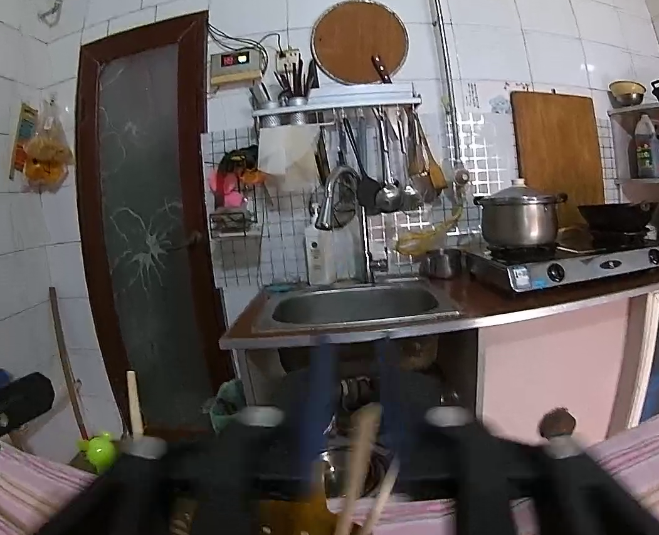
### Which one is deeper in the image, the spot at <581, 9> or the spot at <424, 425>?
spot at <581, 9>

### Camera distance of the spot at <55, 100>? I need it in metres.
1.34

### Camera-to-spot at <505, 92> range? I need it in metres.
1.32

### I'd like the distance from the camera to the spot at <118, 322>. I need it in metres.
1.53

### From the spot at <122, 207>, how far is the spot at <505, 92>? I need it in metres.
1.65

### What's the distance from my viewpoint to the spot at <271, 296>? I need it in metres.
1.26

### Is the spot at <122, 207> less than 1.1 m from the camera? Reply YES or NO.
NO

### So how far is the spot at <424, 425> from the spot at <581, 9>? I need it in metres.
2.07

